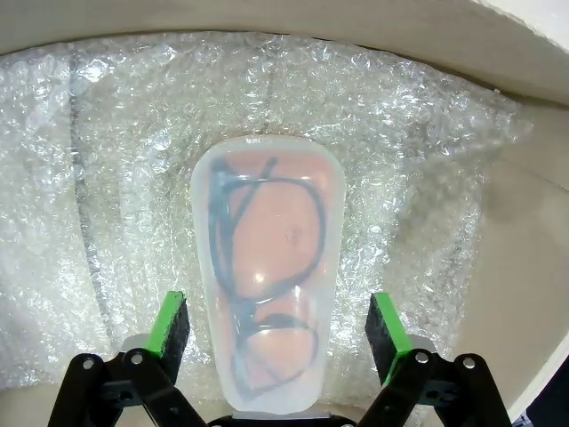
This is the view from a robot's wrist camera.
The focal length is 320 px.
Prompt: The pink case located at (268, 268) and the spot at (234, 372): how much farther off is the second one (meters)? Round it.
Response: 0.03 m behind.

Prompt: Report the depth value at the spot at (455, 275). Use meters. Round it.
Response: I'd say 0.16 m.

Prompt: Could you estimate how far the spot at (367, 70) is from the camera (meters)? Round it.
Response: About 0.12 m.

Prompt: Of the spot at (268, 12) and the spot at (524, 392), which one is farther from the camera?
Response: The more distant is the spot at (524, 392).

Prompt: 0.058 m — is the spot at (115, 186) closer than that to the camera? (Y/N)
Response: N.

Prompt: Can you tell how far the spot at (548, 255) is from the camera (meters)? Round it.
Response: About 0.11 m from the camera.

